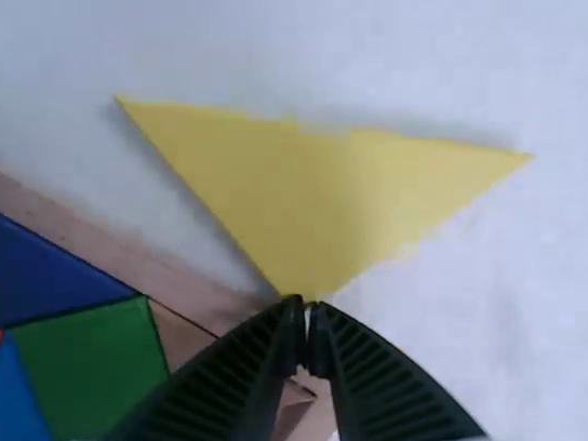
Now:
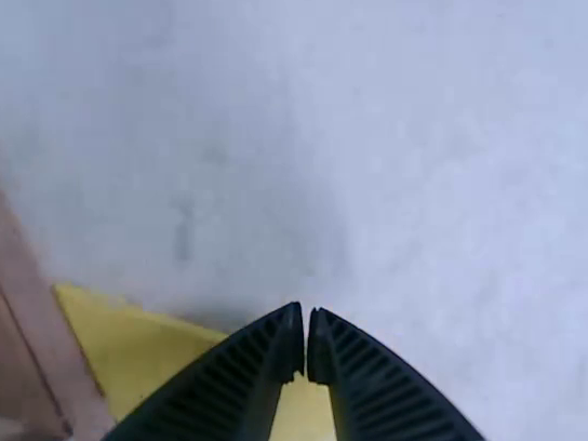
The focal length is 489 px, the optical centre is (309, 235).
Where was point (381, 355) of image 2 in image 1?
on the gripper
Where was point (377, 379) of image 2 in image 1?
on the gripper
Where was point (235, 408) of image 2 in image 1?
on the gripper
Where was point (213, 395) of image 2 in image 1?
on the gripper
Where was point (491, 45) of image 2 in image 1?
out of view
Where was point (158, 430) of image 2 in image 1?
on the gripper
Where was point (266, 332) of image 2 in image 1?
on the gripper
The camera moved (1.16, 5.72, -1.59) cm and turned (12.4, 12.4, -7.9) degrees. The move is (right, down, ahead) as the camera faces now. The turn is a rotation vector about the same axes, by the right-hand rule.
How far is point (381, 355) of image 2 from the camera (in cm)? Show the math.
Match in image 1: it moves with the camera, so can't triangulate
Depth by eye ~ 10.5 cm
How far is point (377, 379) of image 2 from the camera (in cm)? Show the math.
Match in image 1: it moves with the camera, so can't triangulate
Depth by eye ~ 9.8 cm
